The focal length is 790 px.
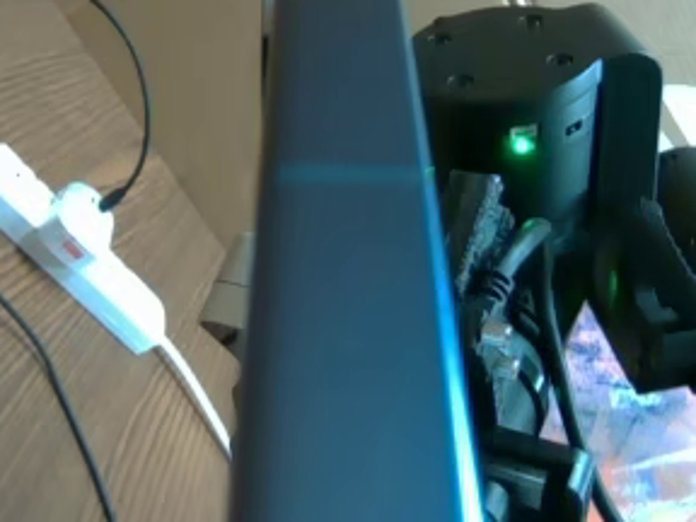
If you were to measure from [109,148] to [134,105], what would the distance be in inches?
5.05

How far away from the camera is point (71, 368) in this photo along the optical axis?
56.4 centimetres

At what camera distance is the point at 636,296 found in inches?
10.14

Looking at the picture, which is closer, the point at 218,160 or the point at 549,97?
the point at 549,97

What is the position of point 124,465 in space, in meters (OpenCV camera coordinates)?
(-0.167, 0.152, 0.565)

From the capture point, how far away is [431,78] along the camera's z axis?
22.3cm

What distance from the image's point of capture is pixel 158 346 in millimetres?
696

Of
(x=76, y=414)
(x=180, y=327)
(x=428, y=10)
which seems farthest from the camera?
(x=428, y=10)

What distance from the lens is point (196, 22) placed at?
88.8cm

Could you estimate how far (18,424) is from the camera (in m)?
0.484

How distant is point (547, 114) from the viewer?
8.54 inches

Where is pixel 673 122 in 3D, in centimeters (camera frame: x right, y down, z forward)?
(35.8, -15.2, 91.5)

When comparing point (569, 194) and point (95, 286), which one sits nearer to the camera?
point (569, 194)

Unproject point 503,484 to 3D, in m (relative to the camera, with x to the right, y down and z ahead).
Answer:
(0.039, 0.056, 0.197)

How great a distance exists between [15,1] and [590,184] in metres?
0.730

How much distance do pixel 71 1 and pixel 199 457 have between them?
558 millimetres

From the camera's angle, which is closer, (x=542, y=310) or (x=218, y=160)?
(x=542, y=310)

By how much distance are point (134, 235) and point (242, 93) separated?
9.31 inches

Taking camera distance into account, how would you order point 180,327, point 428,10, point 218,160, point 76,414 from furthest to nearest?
point 218,160 > point 428,10 > point 180,327 > point 76,414

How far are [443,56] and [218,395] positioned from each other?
0.584m

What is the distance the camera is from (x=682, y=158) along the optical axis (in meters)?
0.300

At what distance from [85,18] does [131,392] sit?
0.498 m

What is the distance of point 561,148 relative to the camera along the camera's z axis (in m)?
0.227
